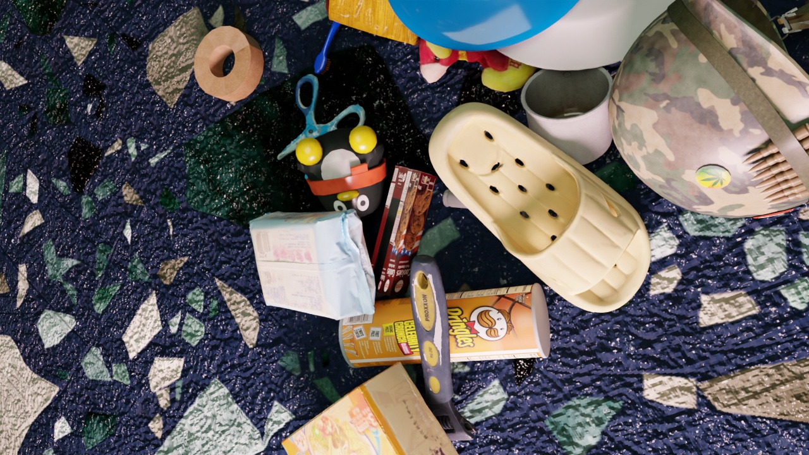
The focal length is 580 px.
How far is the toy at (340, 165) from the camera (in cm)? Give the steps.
Edges: (297, 166), (386, 166)
Actual size ~ 10.1 cm
Apparent size = 386 - 297 = 89 px
Distance = focal length * actual size / apparent size = 580 * 10.1 / 89 = 65.8 cm
